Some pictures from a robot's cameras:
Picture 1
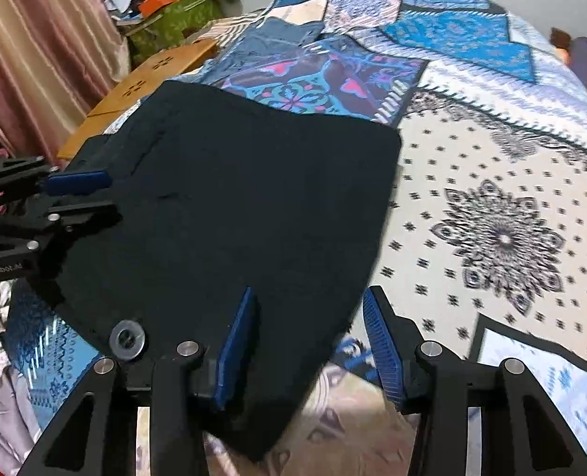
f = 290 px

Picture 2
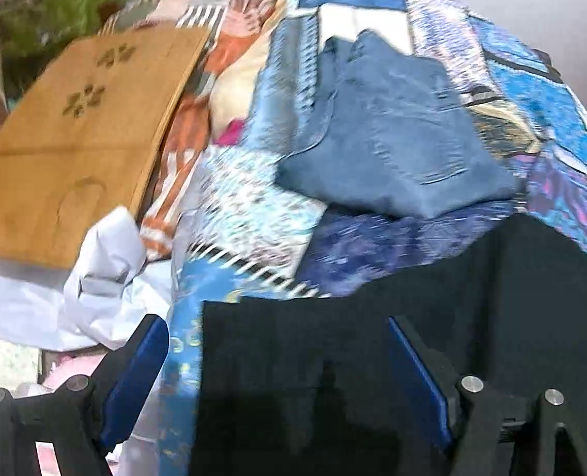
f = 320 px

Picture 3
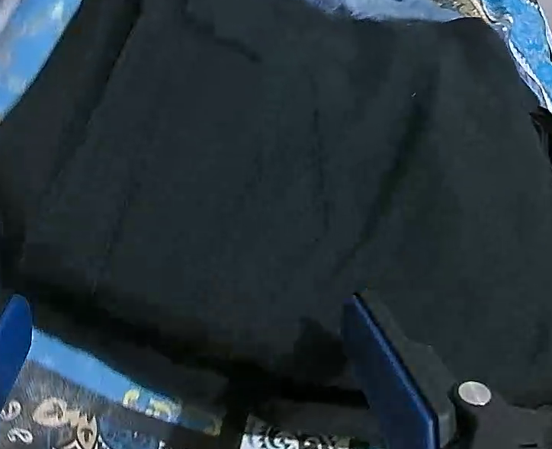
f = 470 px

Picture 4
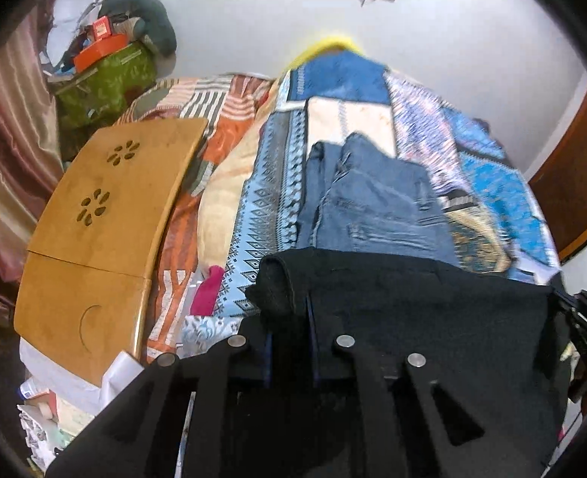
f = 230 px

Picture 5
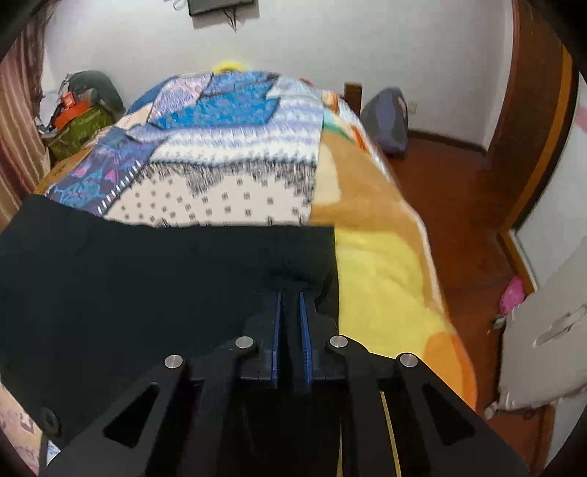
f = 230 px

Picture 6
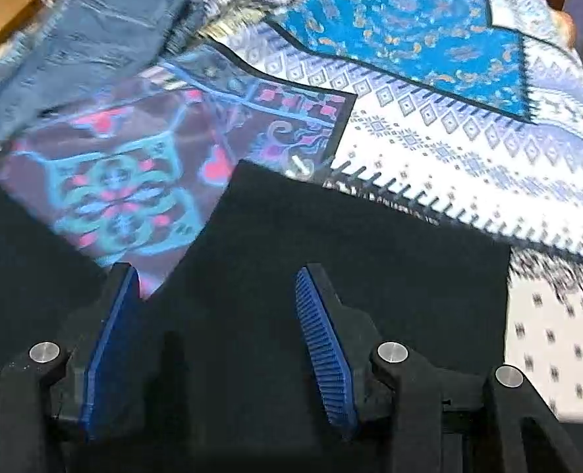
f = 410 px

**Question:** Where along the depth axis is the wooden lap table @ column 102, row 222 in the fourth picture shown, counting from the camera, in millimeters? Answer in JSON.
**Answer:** {"result_mm": 272}

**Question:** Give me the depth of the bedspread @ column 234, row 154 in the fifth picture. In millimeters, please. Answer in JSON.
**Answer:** {"result_mm": 256}

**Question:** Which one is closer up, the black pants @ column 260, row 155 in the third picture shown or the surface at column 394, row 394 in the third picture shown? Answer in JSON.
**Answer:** {"result": "surface at column 394, row 394 in the third picture shown"}

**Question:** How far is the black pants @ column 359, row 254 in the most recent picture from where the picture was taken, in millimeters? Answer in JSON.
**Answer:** {"result_mm": 221}

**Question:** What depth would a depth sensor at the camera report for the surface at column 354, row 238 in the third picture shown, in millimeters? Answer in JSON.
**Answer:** {"result_mm": 171}

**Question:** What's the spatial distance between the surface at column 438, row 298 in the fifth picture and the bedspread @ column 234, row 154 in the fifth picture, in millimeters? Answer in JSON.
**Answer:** {"result_mm": 272}

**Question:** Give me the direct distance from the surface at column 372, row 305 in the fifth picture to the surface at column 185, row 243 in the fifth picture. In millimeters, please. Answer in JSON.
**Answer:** {"result_mm": 141}

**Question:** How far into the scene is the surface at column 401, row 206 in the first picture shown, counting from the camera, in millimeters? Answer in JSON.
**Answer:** {"result_mm": 177}

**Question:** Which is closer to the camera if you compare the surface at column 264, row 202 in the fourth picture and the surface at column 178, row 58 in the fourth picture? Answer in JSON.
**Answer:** {"result": "surface at column 264, row 202 in the fourth picture"}

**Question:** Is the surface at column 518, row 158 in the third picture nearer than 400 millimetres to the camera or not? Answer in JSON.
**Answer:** {"result": true}

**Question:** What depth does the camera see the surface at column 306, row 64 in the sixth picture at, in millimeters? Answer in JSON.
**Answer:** {"result_mm": 298}

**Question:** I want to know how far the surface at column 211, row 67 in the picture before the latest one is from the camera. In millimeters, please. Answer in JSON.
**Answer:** {"result_mm": 1073}

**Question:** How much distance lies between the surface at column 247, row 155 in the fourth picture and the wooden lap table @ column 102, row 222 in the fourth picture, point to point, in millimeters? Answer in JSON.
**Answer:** {"result_mm": 271}

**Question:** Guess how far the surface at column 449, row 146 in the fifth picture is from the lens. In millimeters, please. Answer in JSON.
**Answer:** {"result_mm": 1364}

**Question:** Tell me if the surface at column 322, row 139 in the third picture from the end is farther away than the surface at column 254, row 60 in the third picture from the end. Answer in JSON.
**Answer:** {"result": false}

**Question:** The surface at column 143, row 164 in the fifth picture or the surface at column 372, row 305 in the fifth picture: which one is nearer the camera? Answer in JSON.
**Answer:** {"result": "surface at column 372, row 305 in the fifth picture"}

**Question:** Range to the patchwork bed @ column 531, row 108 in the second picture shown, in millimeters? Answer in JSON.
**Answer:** {"result_mm": 381}

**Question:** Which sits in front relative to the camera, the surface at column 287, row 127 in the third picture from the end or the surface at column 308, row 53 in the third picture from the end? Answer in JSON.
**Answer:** {"result": "surface at column 287, row 127 in the third picture from the end"}

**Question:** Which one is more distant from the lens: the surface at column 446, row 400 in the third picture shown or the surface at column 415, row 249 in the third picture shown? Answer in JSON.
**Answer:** {"result": "surface at column 415, row 249 in the third picture shown"}

